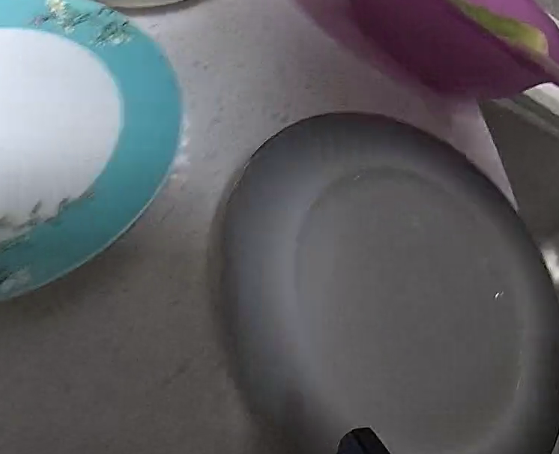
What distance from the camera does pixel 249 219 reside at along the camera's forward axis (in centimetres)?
23.0

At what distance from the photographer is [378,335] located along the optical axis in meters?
0.231

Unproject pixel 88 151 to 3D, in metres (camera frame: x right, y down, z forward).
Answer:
(-0.096, -0.041, 0.223)

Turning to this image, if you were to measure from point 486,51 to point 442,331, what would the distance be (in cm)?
20.3

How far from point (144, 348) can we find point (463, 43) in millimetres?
297

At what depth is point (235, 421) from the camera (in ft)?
0.638

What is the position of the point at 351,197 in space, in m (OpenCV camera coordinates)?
(0.041, -0.018, 0.266)

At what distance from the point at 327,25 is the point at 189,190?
230mm

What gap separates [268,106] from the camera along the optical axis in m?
0.299

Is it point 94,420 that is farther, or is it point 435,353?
point 435,353

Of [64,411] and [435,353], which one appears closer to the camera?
[64,411]

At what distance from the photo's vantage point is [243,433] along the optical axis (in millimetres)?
193

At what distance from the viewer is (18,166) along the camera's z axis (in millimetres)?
208

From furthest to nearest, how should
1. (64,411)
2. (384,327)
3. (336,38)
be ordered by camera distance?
(336,38)
(384,327)
(64,411)

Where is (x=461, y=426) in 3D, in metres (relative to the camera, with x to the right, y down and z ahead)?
(0.105, 0.100, 0.223)

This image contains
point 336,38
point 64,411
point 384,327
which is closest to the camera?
point 64,411

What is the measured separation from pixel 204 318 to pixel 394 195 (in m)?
0.142

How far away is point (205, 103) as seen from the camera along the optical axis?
0.921ft

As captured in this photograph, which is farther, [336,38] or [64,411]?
[336,38]

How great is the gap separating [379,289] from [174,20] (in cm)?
23.5

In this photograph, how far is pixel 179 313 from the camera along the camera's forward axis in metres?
0.209

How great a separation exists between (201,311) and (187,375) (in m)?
0.032

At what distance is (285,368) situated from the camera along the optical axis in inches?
7.92
